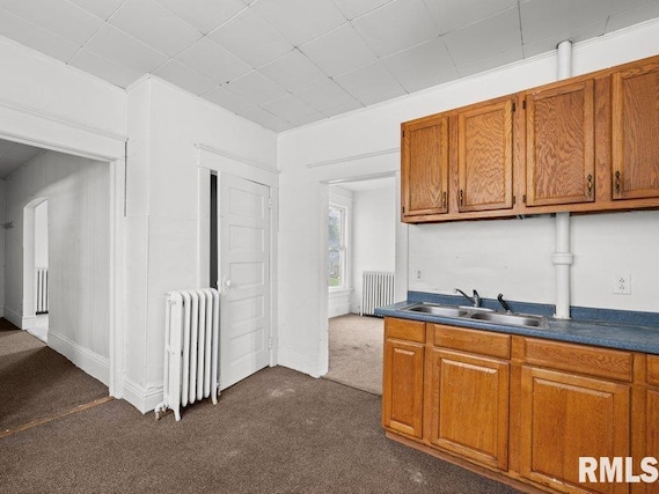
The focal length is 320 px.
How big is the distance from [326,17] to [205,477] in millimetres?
2914

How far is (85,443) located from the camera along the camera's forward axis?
2.17 meters

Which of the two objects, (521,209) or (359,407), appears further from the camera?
(359,407)

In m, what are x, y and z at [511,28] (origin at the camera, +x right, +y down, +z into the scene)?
(1.17, -1.41, 2.12)

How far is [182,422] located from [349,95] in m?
3.13

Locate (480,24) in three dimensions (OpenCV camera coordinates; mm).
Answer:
(953, -1414, 2089)

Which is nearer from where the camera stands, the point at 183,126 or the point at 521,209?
the point at 521,209

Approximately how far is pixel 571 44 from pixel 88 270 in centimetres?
472

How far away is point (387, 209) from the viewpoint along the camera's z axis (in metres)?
6.72

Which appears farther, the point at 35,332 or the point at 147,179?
the point at 35,332

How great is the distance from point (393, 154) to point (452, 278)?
1.27m

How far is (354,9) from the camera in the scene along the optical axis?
6.43 feet

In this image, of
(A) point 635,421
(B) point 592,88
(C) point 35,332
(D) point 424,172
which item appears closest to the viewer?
(A) point 635,421

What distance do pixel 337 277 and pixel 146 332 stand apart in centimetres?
466

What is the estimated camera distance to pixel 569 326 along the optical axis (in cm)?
201

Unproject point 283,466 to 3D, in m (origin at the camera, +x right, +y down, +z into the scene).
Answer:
(-0.30, 1.39, 2.04)

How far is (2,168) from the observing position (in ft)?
17.3

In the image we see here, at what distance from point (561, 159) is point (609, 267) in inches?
31.8

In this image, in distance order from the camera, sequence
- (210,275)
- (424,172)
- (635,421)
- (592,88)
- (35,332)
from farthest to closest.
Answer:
(35,332) → (210,275) → (424,172) → (592,88) → (635,421)

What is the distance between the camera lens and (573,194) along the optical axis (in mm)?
2030

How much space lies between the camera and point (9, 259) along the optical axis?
5820 millimetres

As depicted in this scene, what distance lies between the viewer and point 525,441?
6.11 ft

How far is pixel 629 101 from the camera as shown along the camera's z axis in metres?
1.89
